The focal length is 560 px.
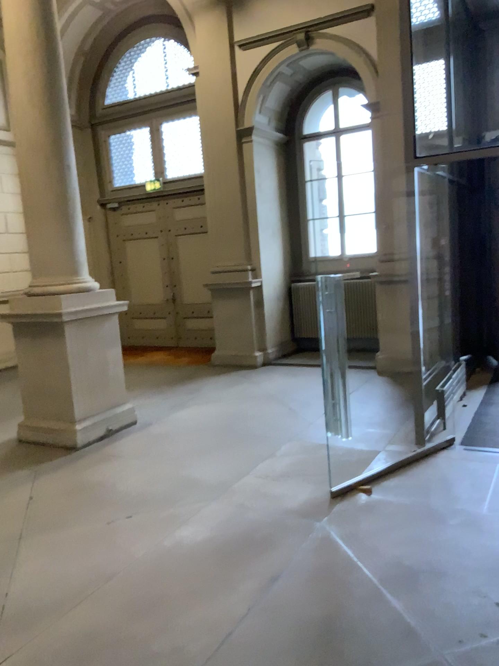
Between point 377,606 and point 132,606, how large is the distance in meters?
1.21

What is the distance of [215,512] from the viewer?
3.76 meters

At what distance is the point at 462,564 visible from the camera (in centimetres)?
295

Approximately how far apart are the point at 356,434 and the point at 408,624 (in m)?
2.45

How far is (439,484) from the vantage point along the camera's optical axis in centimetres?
394

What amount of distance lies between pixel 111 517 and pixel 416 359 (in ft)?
8.82

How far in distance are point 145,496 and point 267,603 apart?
1.58 meters

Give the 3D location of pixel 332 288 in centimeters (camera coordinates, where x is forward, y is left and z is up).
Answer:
(379, -56, 29)

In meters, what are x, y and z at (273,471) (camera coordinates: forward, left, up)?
(4.38, -0.18, -1.10)

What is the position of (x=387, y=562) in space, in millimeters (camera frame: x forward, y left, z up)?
(3027, -742, -1252)

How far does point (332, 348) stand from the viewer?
3.77 m

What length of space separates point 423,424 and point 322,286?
66.3 inches

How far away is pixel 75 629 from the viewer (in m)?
2.65

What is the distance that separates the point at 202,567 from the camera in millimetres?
3111

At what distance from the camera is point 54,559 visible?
3.30m

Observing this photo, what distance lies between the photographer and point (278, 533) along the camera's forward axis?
3430 mm

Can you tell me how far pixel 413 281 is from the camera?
180 inches
